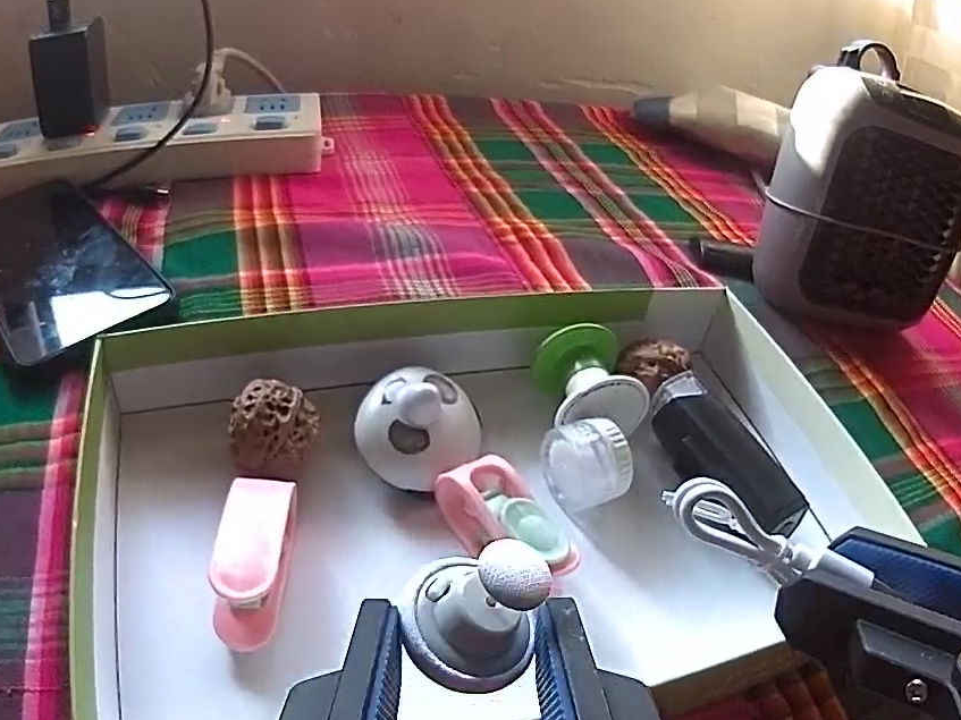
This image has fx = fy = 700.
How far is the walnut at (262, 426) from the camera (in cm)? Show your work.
Real span ~ 2.8 cm
Edge pixels: (228, 422), (319, 434)
Apparent span = sqrt((319 - 228)**2 + (434 - 422)**2) = 92 px
Distance from the camera = focal length * real span / apparent span = 700 * 2.8 / 92 = 21.3 cm
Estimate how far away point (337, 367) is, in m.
0.24
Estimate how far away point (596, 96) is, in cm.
55.2
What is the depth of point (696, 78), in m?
0.56
